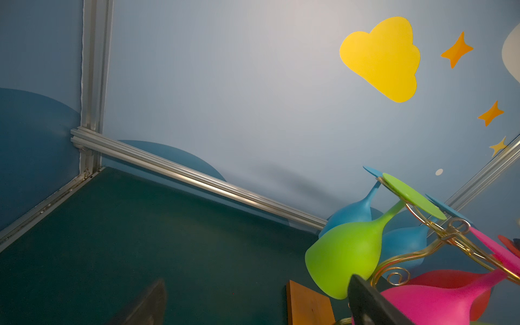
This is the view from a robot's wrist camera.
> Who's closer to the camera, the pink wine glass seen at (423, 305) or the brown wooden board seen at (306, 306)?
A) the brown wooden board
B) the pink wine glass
B
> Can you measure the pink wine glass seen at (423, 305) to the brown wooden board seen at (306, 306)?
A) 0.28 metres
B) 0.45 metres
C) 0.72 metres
A
